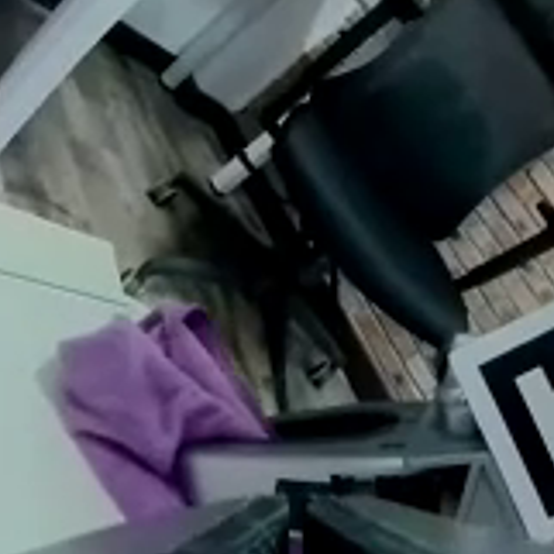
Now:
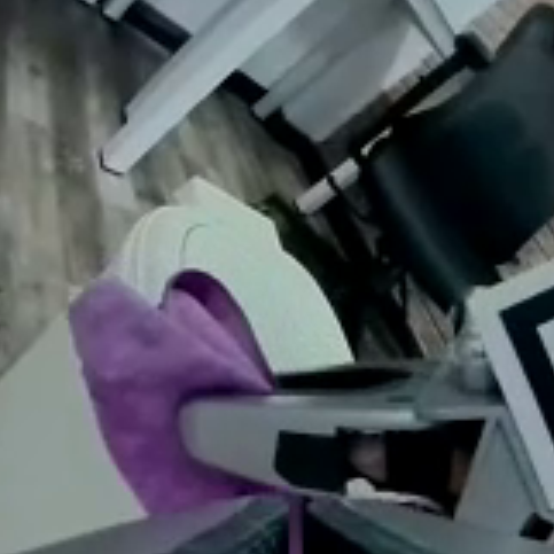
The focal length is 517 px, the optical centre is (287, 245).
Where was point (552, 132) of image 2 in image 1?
[492, 92]
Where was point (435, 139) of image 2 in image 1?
[359, 103]
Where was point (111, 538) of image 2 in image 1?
on the gripper
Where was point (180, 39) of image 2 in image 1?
out of view
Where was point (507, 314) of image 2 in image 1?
moved
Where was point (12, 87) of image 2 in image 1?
out of view
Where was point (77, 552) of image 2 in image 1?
on the gripper
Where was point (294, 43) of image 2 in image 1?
out of view
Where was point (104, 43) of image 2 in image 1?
out of view
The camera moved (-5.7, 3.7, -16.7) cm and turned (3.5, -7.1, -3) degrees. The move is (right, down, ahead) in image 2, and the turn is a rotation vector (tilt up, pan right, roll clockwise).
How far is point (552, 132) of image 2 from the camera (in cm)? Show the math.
In image 1: (492, 92)
Lens distortion: too large to triangulate
Depth ≈ 126.2 cm
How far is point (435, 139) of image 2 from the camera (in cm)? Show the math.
In image 1: (359, 103)
Lens distortion: small
Corrected for the turn = (359, 103) rotated by (-3.5, 7.1, 3) degrees = (431, 139)
Parallax in x = 431 - 435 = -4 px, too small to triangulate
Depth ≈ 128.4 cm
